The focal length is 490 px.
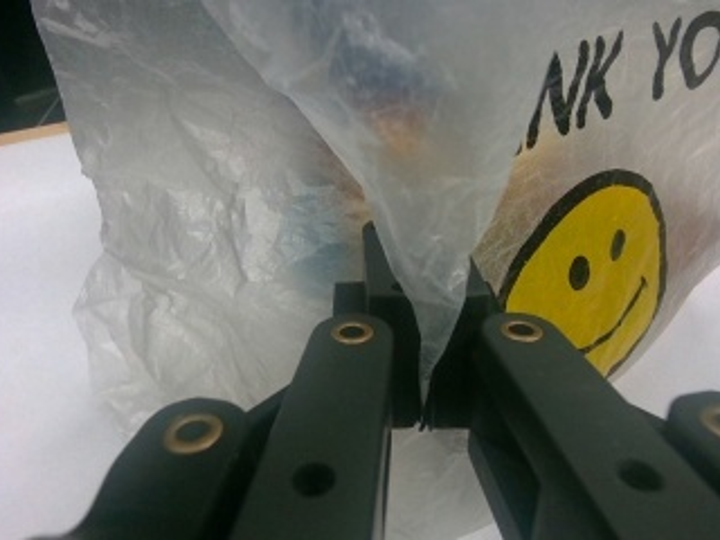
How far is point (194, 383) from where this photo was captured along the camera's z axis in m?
0.19

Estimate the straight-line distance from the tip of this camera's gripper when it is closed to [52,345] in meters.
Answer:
0.20

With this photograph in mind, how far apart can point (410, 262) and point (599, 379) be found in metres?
0.04

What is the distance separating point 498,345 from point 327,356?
0.084ft

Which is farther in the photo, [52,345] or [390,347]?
[52,345]

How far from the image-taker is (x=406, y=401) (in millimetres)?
87

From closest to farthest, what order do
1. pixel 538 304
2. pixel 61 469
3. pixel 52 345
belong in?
pixel 538 304
pixel 61 469
pixel 52 345

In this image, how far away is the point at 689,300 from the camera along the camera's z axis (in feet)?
0.94

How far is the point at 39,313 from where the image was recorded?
244 millimetres

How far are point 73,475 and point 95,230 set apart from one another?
0.16 m

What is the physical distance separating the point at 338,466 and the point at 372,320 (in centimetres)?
3.1

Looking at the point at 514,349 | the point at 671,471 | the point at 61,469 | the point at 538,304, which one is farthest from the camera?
the point at 61,469

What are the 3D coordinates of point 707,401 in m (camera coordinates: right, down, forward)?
(0.045, 0.017, 0.061)

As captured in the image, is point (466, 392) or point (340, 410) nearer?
point (340, 410)

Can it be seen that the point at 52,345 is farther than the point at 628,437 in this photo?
Yes

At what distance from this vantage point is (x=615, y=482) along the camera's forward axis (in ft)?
0.16

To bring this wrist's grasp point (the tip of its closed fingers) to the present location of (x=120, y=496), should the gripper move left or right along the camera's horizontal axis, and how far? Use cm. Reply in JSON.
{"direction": "left", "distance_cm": 3.8}

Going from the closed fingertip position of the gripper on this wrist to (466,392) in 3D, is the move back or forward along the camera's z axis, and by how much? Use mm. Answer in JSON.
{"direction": "back", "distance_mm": 26}

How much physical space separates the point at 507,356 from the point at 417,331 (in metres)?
0.02

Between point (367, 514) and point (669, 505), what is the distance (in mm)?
29

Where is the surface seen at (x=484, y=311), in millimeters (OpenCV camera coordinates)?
(22, 7, 84)

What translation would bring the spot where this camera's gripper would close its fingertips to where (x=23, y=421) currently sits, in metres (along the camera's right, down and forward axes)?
(-0.151, 0.056, 0.090)

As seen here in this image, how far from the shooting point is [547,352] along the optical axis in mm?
71

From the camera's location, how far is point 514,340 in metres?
0.07

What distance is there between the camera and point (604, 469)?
50mm

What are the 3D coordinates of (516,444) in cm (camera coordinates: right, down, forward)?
(2.2, 2.5, 6.8)

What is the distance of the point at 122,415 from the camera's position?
205 mm
